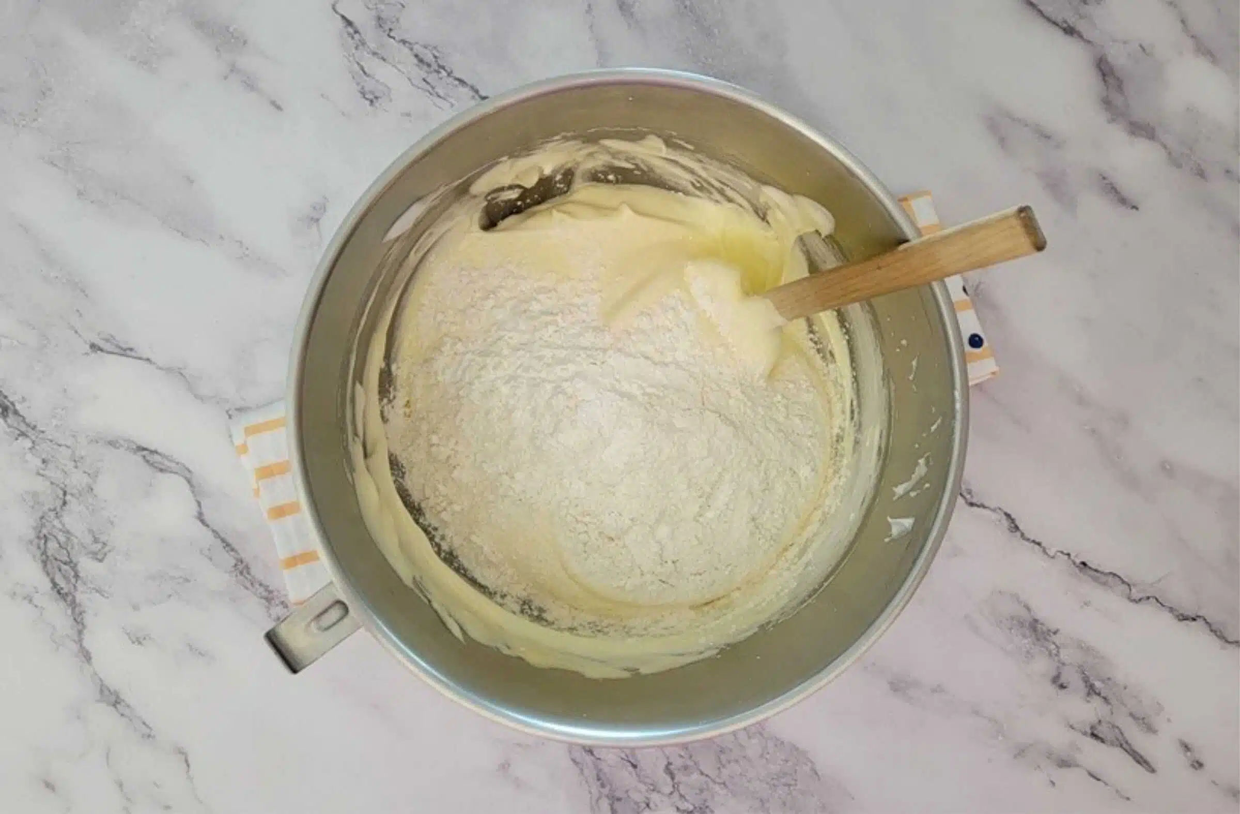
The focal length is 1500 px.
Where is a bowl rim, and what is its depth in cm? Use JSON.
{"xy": [499, 709], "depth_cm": 52.1}
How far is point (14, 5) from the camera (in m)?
0.631
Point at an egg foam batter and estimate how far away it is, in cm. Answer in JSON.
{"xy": [610, 412], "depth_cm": 57.6}
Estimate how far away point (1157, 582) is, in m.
0.662
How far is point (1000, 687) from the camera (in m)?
0.653
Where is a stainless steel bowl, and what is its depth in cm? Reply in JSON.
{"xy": [774, 645], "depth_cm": 57.4}
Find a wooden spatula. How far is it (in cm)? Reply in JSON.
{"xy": [913, 263], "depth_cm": 49.9}
